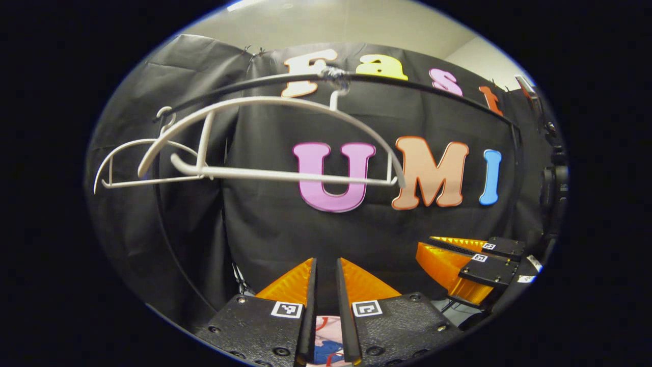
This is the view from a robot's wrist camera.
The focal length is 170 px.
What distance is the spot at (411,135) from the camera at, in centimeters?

About 51.0cm

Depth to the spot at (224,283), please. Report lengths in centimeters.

About 51.6cm

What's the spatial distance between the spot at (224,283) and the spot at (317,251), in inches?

About 19.8in

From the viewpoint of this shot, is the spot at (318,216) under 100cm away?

Yes

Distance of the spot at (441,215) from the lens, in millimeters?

About 525mm

